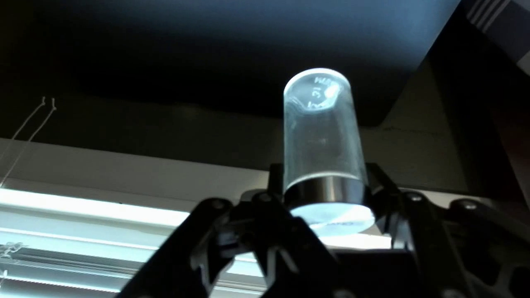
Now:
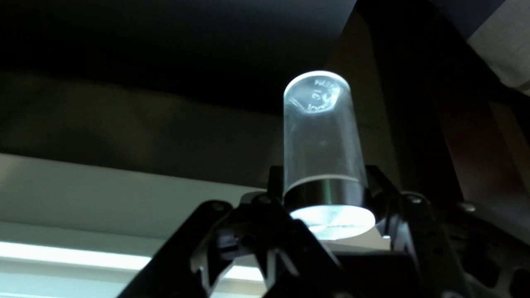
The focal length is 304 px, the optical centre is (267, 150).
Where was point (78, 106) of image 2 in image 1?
[218, 129]
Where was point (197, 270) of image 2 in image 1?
on the gripper
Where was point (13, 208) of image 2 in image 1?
[204, 197]
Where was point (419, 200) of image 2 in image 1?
on the gripper
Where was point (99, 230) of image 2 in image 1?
hidden
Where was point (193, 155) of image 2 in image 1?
hidden
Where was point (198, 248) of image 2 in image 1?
on the gripper
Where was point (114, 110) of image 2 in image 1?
[241, 131]
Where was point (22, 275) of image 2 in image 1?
hidden
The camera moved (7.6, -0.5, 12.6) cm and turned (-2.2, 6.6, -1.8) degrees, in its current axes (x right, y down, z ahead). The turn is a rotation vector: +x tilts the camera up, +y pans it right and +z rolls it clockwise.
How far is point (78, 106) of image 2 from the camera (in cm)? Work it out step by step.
Match in image 1: (218, 129)
Lens distortion: small
With the camera's turn undone = (218, 129) rotated by (2.2, -6.6, 1.8) degrees = (182, 114)
Shift in x = 182 - 78 = 104 px
Pixels from centre = 182 - 267 = -85 px
Depth = (focal length * move right - pixels from centre * move ahead) / shift = (304 * 7.6 - (-85) * 12.6) / 104 = (2310.4 - (-1071)) / 104 = 3381.4 / 104 = 32.5 cm
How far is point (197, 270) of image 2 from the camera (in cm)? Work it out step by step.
Match in image 1: it moves with the camera, so can't triangulate
Depth: about 9.0 cm
